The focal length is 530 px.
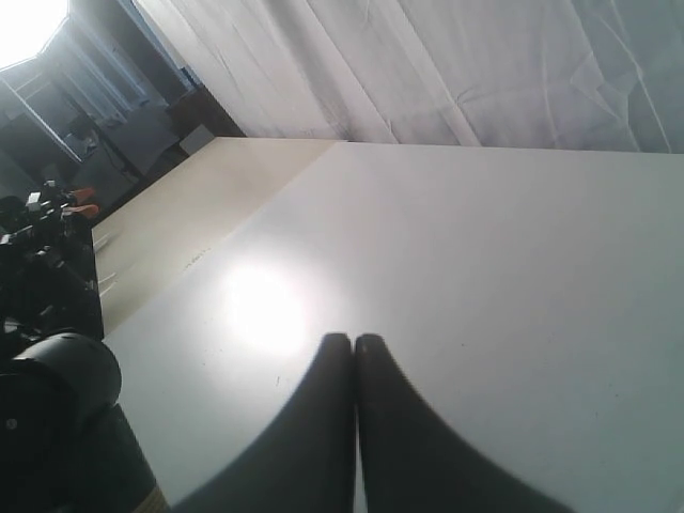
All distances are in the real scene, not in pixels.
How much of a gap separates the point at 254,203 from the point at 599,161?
3.449ft

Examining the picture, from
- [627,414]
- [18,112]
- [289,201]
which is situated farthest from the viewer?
[18,112]

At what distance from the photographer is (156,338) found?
3.335 ft

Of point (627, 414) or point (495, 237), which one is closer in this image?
point (627, 414)

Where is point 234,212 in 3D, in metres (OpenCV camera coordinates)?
(-0.317, -0.070, 1.573)

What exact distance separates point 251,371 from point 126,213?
8.918 feet

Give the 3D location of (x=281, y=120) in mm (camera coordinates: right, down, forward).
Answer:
(-215, -420, 1920)

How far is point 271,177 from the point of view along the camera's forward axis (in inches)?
63.80

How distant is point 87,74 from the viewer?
4.601 meters

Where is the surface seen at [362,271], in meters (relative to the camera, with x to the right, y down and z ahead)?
(0.030, 0.050, 0.723)

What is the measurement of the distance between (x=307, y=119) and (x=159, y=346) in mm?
924

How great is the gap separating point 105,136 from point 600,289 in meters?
4.923

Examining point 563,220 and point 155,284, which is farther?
point 155,284

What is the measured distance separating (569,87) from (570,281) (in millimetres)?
298

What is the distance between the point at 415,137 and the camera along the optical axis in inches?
44.05

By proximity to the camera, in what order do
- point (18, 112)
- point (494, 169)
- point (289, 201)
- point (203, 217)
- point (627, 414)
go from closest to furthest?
1. point (627, 414)
2. point (494, 169)
3. point (289, 201)
4. point (203, 217)
5. point (18, 112)

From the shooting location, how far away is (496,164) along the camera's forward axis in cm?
73.4

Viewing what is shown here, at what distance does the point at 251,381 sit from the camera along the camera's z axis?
0.681 meters

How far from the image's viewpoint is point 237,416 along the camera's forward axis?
2.098ft

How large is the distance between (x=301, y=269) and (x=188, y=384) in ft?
0.785

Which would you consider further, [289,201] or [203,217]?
[203,217]

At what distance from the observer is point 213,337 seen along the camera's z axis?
0.852m

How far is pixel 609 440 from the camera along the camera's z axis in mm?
360
